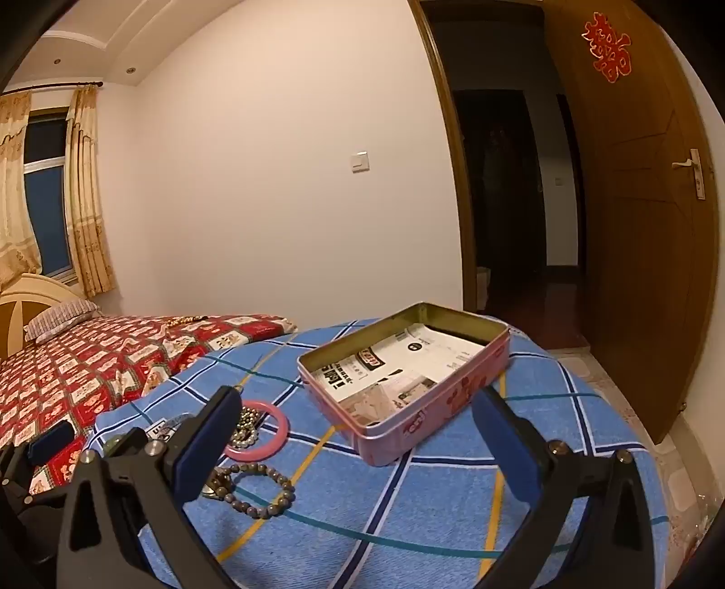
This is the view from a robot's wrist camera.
Operator: Camera-to-pink tin near (408, 408) range? Tell me briefly.
Robot: The pink tin near (408, 408) sits about 20.0 cm away.
Operator: Depth-wise, point (480, 385) or point (228, 311): which comes first? Tell me briefly.
Robot: Point (480, 385) is nearer.
Operator: Which of these is closer to the viewer: point (437, 407) or point (180, 271)? Tell me briefly.
Robot: It's point (437, 407).
Operator: Guess how far point (496, 169) is from the lens. Tell me briefly.
Robot: Looks like 229.7 cm.
Operator: What distance is there between the pink tin near (408, 408) and point (241, 520)? Tell me briefly.
Robot: Roughly 16.1 cm in a straight line.
Operator: What's the depth of point (447, 175) in this frame? Tell me briefly.
Robot: Depth: 114.3 cm.
Operator: Guess how far point (241, 520) is from the lens. Tell me briefly.
Robot: Maybe 15.4 cm.
